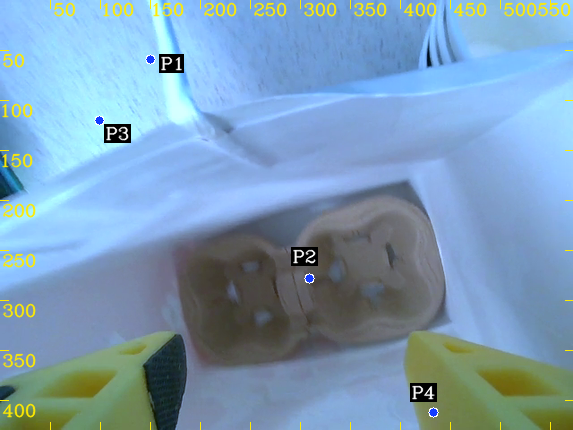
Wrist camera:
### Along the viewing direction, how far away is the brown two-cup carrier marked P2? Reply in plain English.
Roughly 27.5 centimetres from the viewpoint.

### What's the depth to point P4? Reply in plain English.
That's 7.6 centimetres.

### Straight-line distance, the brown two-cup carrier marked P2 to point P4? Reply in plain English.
roughly 19.9 centimetres

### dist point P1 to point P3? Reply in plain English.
I'd say 8.5 centimetres.

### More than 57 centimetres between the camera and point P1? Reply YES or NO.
NO

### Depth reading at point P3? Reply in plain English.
Somewhere near 37.1 centimetres.

